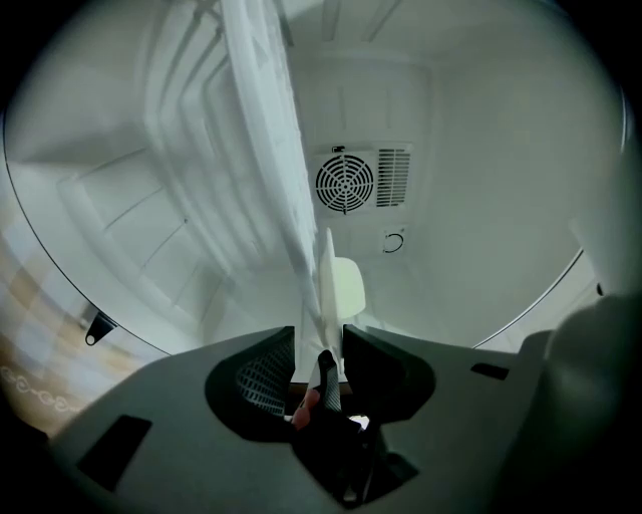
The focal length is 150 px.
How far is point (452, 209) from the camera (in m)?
0.16
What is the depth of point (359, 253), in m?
0.28
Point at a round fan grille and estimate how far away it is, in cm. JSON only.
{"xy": [344, 181], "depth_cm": 18.5}
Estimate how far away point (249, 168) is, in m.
0.18
